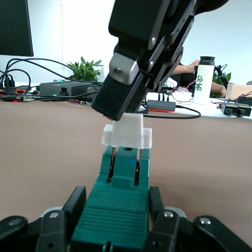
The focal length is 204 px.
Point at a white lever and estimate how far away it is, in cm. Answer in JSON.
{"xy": [126, 132], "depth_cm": 17.2}
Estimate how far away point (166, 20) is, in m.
0.143
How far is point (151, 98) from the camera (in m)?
0.752
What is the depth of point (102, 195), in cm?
14.4
